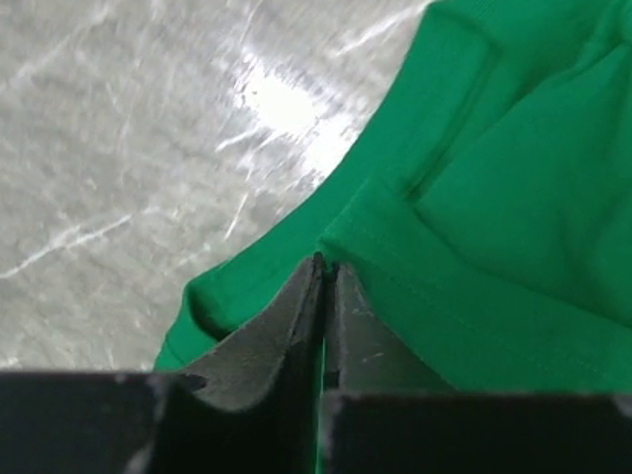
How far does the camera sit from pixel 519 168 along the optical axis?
0.185 meters

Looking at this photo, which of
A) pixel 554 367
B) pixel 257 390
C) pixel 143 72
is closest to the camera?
pixel 257 390

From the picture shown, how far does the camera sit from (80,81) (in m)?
0.232

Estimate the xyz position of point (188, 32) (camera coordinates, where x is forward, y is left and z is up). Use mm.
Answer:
(212, 45, 73)

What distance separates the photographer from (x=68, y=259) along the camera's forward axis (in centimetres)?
25.8

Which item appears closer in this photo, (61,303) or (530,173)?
(530,173)

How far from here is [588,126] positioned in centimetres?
17.5

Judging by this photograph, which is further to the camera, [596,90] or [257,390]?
[596,90]

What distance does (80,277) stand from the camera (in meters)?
0.259

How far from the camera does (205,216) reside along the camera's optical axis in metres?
0.230

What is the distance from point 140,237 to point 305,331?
0.522 feet

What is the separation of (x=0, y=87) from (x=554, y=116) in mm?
213

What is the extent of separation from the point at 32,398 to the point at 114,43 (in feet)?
0.700

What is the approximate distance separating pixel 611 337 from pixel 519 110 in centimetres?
8.0

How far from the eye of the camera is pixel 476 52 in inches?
7.16

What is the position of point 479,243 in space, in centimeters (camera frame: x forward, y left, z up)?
(19.6, -5.4, -0.2)

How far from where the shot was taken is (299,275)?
132 millimetres

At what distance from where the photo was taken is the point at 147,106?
226 millimetres

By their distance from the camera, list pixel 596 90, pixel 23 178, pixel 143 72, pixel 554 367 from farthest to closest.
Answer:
pixel 23 178
pixel 143 72
pixel 554 367
pixel 596 90

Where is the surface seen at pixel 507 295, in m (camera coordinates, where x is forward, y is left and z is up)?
(0.198, -0.064, -0.020)

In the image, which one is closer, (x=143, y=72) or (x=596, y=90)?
(x=596, y=90)

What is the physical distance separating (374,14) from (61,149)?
0.137 m

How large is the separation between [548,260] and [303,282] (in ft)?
0.330
